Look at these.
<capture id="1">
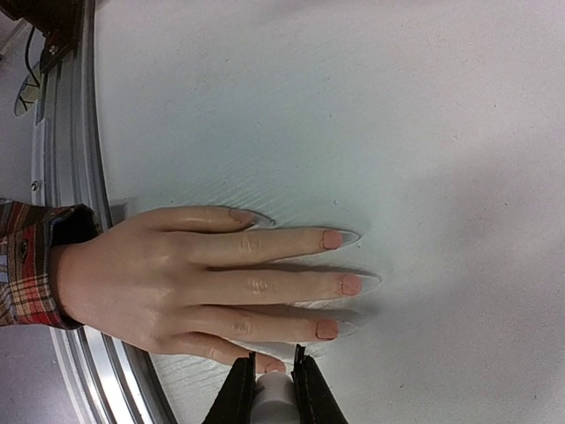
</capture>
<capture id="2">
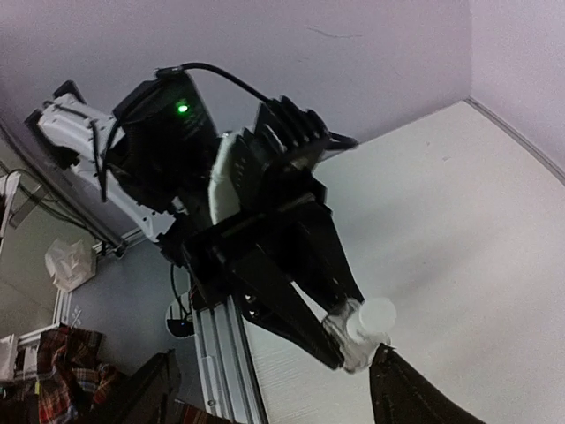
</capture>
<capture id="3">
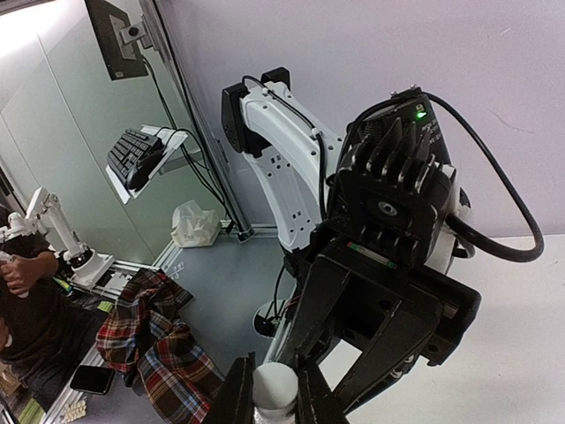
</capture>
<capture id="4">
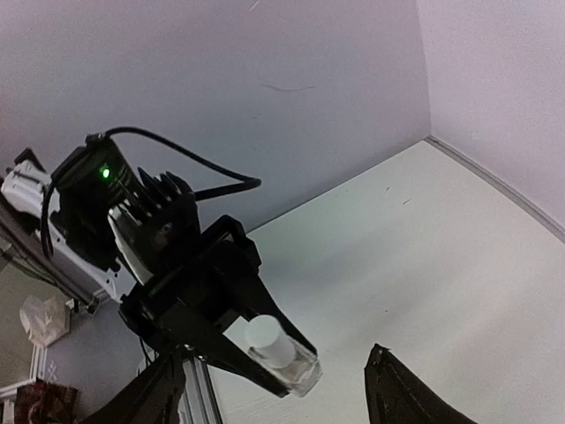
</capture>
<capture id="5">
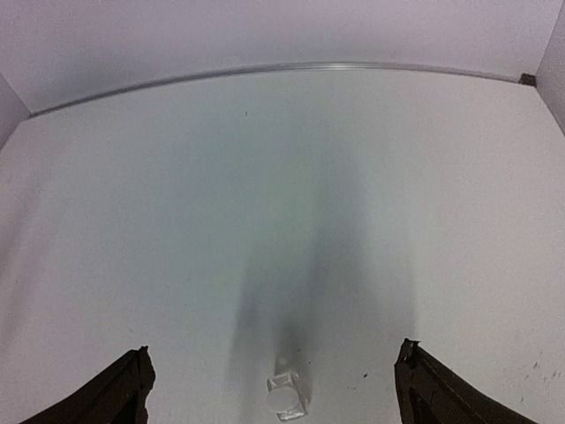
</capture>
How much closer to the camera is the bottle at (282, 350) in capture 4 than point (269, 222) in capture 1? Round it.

0.05 metres

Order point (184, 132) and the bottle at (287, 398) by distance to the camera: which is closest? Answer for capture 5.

the bottle at (287, 398)

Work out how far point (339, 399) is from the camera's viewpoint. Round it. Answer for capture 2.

approximately 0.38 metres

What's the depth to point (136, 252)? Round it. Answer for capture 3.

approximately 1.90 metres

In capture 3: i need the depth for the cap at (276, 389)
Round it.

approximately 0.08 metres

